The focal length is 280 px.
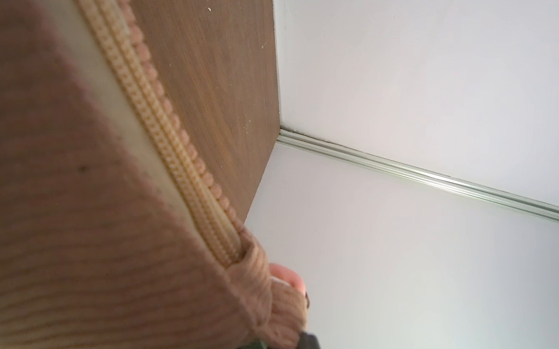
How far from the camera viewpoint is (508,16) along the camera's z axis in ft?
1.313

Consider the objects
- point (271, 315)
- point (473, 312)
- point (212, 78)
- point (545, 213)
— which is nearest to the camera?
point (271, 315)

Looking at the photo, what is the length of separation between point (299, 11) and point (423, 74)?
26.0 centimetres

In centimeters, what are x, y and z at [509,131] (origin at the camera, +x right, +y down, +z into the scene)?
(47.5, -8.3, 55.2)

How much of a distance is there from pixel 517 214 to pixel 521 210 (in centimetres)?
1.5

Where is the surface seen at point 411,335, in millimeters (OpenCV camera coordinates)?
(294, 335, 599)

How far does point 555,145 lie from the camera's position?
53.8cm

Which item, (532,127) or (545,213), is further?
(545,213)

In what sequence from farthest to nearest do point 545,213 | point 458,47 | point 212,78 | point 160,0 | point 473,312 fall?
1. point 545,213
2. point 473,312
3. point 458,47
4. point 212,78
5. point 160,0

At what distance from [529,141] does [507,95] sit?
0.137 metres

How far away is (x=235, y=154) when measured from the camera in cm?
52.9

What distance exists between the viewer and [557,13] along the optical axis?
37.6cm

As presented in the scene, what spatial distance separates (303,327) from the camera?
94mm

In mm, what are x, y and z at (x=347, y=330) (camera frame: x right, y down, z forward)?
(153, 326, 610)

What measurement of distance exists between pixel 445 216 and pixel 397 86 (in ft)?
1.203

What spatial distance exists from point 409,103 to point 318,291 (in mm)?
444

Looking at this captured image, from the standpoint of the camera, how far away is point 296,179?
785 mm

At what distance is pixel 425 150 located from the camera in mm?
687

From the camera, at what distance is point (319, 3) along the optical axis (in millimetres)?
495

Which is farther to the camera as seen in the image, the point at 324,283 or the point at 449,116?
the point at 324,283

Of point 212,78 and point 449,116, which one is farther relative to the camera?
point 449,116

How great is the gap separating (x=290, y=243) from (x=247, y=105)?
0.344 m

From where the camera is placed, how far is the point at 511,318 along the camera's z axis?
604 mm
